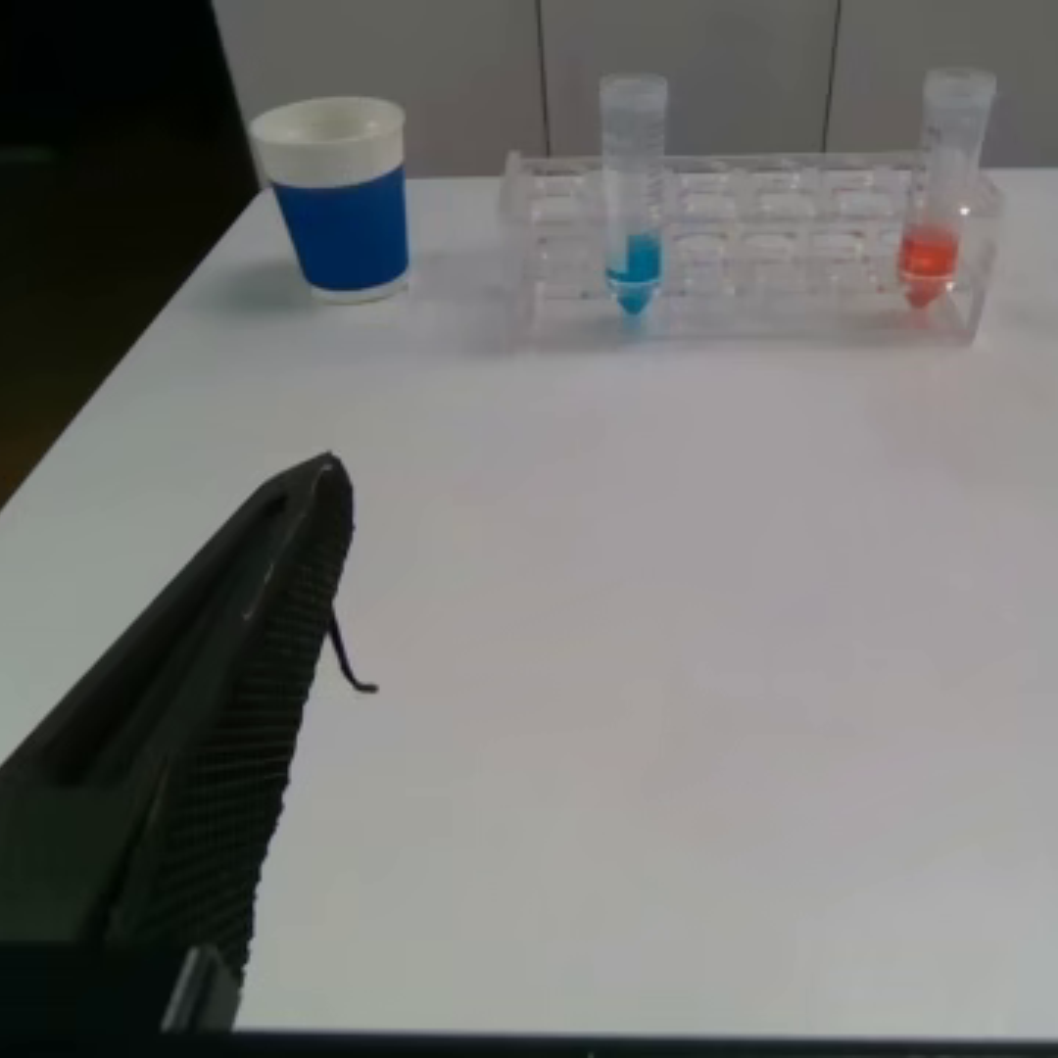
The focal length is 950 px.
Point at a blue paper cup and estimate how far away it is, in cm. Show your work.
Pixel: (351, 230)
Opposite edges: (327, 98), (331, 301)
Size in the image = √((331 - 327)² + (301 - 98)²) = 203 px
Real size ≈ 10.8 cm
Distance = focal length × real size / size in the image = 950 × 10.8 / 203 = 50.5 cm
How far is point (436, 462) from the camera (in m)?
0.41
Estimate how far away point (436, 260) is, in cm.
56.0
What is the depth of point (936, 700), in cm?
31.0
